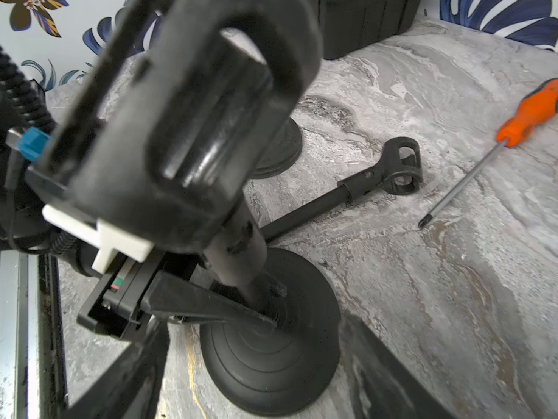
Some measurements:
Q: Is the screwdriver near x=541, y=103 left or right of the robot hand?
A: right
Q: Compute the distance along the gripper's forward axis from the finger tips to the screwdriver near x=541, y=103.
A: approx. 229 millimeters
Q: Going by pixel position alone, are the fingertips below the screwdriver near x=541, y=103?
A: yes
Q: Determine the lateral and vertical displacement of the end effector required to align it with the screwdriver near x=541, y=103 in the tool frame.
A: right: 313 millimeters and up: 39 millimeters
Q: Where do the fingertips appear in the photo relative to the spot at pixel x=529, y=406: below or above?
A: above
